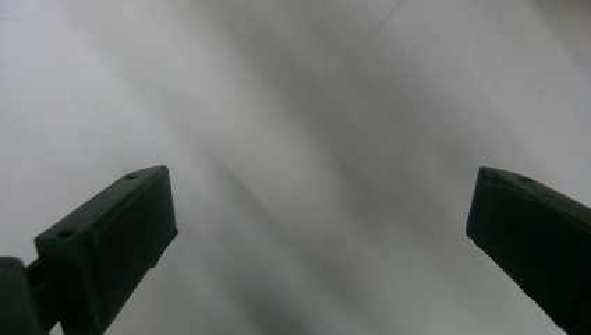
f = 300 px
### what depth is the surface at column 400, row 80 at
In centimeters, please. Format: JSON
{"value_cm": 12.9}

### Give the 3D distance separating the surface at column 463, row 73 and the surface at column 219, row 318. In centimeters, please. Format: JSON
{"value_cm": 14.7}

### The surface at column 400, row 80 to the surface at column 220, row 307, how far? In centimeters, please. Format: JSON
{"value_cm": 12.1}

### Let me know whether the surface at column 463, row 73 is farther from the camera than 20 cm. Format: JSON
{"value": false}

